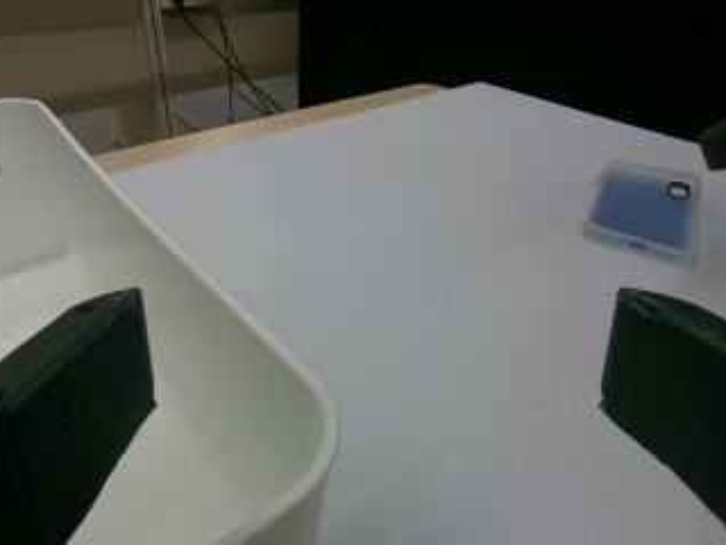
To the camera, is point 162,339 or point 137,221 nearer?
point 137,221

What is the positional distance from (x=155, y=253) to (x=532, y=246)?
0.268 metres

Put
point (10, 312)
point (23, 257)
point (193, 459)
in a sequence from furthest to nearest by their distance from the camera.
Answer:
point (23, 257) → point (10, 312) → point (193, 459)

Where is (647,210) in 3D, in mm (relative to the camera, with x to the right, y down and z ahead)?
(228, -50, 405)

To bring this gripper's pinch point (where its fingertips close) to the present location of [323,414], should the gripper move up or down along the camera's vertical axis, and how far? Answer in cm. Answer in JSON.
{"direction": "down", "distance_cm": 2.3}

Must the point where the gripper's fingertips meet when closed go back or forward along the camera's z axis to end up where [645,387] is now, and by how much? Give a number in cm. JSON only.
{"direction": "back", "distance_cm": 2.8}

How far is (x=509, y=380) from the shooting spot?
0.248 m

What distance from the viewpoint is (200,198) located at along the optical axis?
0.374m

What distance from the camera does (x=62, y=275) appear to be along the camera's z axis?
0.922 ft

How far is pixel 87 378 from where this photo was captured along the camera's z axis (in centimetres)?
7.0

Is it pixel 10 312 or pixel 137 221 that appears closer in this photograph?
pixel 137 221

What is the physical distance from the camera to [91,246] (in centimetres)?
24.9

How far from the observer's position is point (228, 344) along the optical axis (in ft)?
0.466

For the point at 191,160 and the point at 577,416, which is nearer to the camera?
the point at 577,416

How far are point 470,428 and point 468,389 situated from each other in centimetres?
2.2

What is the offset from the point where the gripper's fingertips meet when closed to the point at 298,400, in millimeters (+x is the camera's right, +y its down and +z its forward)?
(-19, 24, 6)

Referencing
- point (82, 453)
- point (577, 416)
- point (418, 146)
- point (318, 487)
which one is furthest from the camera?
point (418, 146)

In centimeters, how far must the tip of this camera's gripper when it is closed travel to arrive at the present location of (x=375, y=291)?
18.4

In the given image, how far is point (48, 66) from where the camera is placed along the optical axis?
130.2 cm

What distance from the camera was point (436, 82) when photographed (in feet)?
4.362

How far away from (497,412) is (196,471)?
13.6cm

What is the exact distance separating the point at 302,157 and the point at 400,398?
0.919 feet

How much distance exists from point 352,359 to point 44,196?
20.0 cm

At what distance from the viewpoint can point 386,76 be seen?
1.433 meters

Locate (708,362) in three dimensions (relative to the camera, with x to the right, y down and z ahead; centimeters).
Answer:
(5.0, 1.3, 7.4)

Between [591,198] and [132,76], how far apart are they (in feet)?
4.871

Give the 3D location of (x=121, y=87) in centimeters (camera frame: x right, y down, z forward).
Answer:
(-74.2, -56.8, 146.4)
